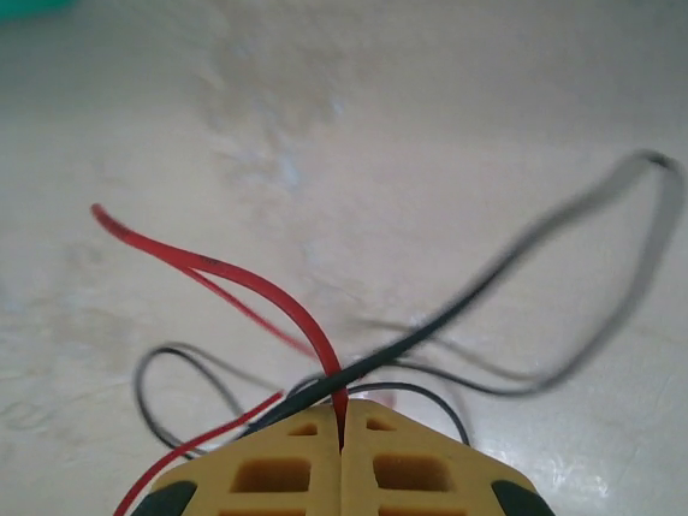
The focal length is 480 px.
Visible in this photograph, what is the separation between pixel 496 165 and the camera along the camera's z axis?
220mm

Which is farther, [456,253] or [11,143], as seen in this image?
[11,143]

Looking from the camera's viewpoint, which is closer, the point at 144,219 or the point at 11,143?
the point at 144,219

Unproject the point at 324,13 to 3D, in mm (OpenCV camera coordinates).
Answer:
(-10, -124, 239)

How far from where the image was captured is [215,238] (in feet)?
0.879

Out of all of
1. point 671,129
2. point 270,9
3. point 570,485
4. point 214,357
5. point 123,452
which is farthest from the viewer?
point 123,452

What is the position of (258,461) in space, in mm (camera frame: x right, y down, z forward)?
(-13, 31, 72)

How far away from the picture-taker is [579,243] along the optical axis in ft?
0.695

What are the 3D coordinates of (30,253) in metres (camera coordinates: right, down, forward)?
(-0.209, -0.003, 0.311)

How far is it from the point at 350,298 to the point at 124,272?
0.476 feet

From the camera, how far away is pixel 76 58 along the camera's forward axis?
28.8cm

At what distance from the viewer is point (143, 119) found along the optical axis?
27.7cm

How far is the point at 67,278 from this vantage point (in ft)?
0.995

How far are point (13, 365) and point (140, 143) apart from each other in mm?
184

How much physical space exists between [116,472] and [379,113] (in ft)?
0.904

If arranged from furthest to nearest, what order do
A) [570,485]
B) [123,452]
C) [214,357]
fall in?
[123,452], [214,357], [570,485]

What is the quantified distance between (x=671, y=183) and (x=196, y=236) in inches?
9.27

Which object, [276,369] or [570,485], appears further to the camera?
[276,369]

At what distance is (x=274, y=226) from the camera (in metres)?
0.256

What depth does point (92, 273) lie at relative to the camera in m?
0.297

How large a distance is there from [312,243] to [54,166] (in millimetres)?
183

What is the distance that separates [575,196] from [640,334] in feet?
0.219

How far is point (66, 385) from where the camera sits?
31.1 centimetres
